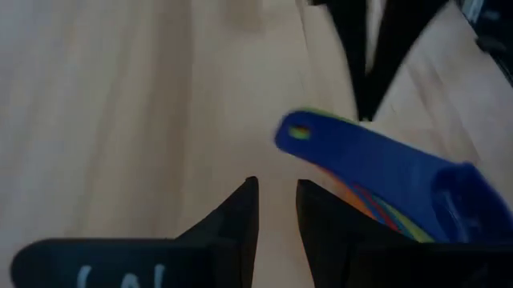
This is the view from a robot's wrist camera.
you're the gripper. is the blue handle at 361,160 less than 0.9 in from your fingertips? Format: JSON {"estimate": false}
